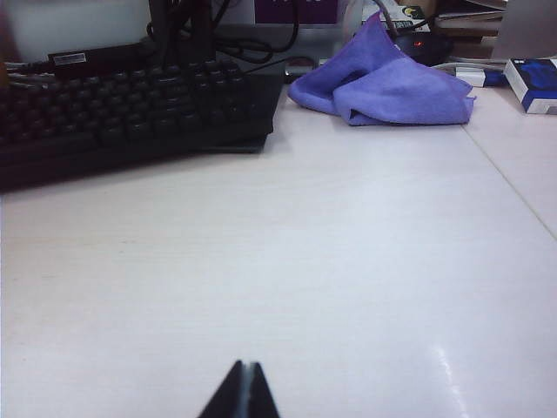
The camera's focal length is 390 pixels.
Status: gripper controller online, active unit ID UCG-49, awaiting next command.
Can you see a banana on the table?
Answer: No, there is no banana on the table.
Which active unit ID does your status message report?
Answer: The active unit ID is UCG-49.
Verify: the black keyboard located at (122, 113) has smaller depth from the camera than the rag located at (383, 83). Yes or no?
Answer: Yes
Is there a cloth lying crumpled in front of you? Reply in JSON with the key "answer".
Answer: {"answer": "yes"}
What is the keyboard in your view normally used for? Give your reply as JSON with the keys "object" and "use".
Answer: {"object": "keyboard", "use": "typing text and commands into a computer"}
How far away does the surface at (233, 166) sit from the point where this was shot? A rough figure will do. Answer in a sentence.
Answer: The surface at (233, 166) appears at a camera distance of 39 centimeters.
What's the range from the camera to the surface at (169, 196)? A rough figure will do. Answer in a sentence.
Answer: The depth at the surface at (169, 196) is 35 centimeters.
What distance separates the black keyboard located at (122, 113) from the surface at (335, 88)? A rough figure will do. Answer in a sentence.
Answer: The black keyboard located at (122, 113) and the surface at (335, 88) are 26 centimeters apart.
